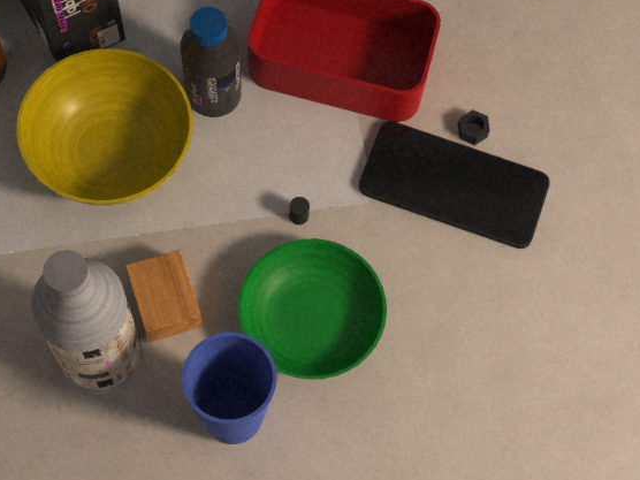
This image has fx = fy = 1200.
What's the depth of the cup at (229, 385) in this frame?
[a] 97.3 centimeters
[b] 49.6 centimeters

[a] 97.3 centimeters

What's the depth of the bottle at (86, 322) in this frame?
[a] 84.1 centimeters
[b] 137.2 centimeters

[a] 84.1 centimeters

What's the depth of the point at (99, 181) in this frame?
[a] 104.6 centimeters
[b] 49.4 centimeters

[a] 104.6 centimeters

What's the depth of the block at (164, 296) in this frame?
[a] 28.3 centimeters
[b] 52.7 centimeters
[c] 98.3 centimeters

[c] 98.3 centimeters

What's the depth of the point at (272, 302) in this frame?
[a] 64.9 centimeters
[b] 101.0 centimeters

[b] 101.0 centimeters

